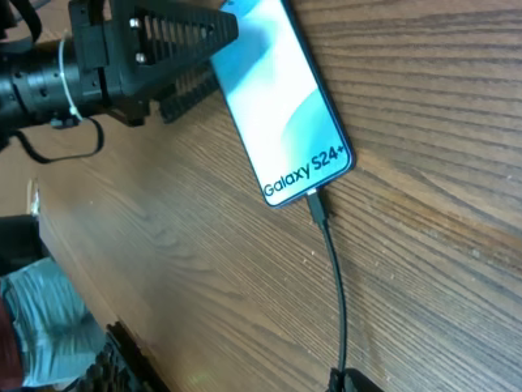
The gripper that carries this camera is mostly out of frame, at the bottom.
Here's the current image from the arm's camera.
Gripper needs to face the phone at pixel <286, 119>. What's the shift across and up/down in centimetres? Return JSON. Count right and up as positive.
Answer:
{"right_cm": 3.5, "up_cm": 1.9}
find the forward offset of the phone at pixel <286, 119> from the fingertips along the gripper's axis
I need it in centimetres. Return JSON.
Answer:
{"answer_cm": 23.7}
